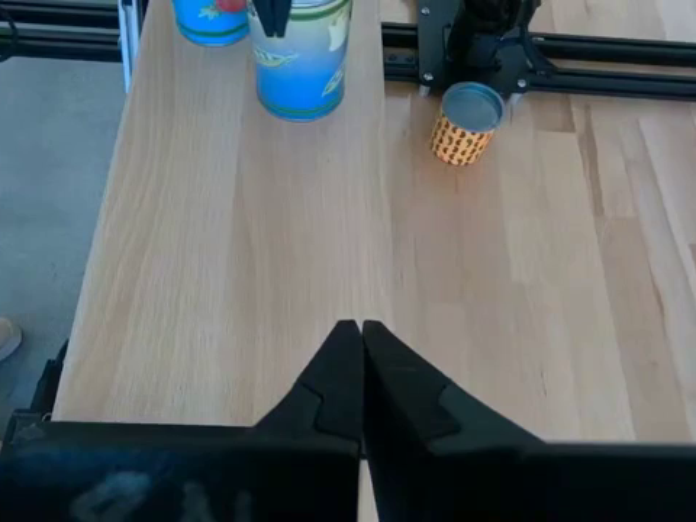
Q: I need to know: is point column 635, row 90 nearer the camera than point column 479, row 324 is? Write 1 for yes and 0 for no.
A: 0
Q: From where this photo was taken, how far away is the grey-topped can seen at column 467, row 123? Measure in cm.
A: 47.6 cm.
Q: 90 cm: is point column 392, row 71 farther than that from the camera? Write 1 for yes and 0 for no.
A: 0
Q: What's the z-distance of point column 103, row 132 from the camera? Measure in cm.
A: 143.1 cm.
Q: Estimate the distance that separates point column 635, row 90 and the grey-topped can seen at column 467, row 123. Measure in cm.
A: 25.1 cm.
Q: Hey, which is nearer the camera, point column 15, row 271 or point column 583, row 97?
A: Point column 583, row 97.
